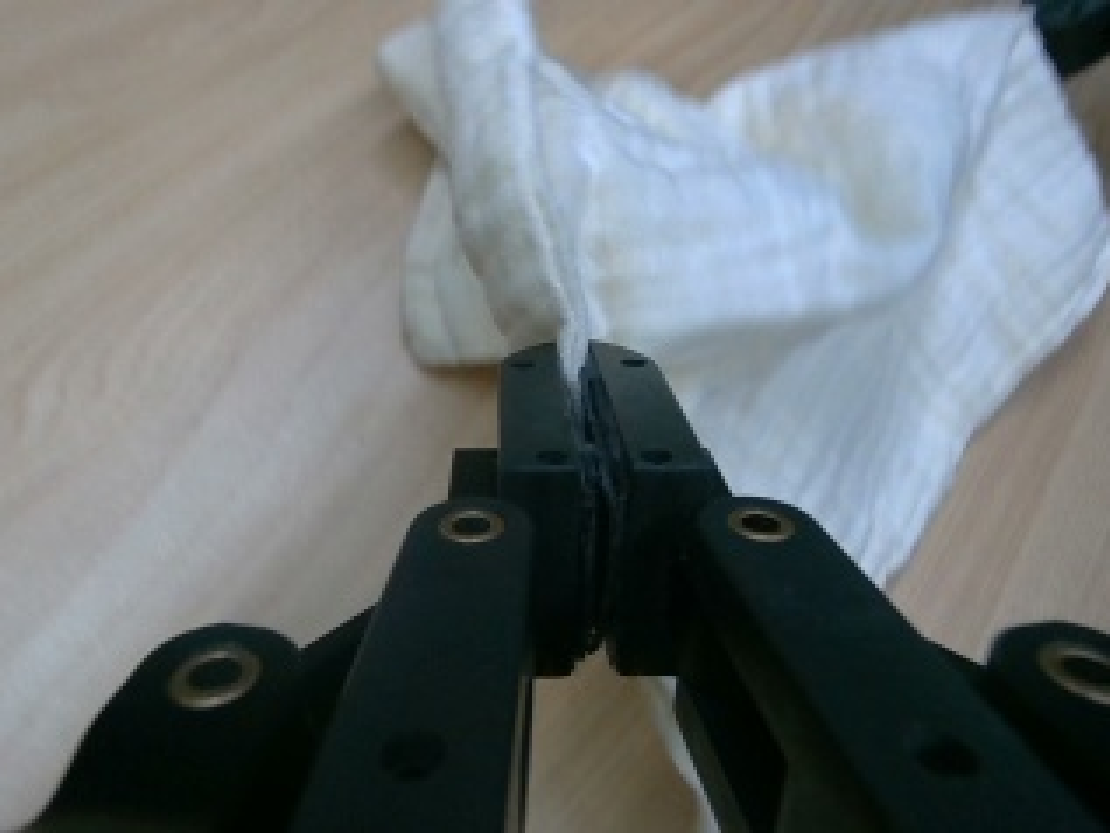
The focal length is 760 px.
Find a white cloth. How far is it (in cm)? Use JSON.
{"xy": [835, 236], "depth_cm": 18.8}
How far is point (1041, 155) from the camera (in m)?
0.216
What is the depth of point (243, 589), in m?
0.155
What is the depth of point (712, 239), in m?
0.180
